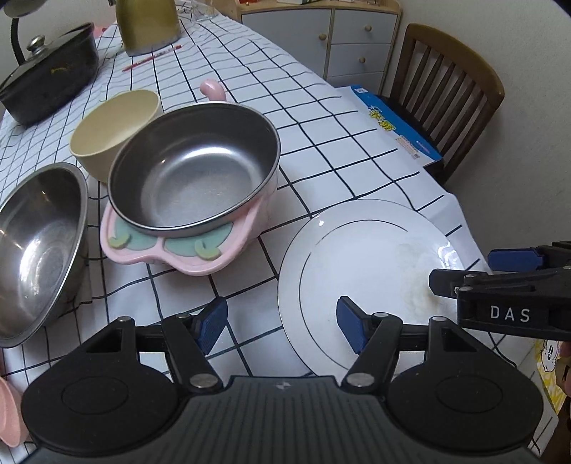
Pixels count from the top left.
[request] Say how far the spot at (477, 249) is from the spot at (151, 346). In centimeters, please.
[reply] 27.2 cm.
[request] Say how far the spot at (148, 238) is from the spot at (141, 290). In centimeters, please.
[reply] 7.4 cm.
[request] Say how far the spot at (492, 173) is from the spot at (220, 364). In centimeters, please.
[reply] 91.0 cm.
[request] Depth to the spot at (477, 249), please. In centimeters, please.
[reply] 21.0 cm.
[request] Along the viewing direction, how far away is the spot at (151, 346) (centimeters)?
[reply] 8.4 cm.
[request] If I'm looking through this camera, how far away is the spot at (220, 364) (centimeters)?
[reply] 16.7 cm.
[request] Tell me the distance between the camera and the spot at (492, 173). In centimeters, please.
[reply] 64.2 cm.
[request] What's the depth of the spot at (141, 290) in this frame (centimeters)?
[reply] 19.0 cm.
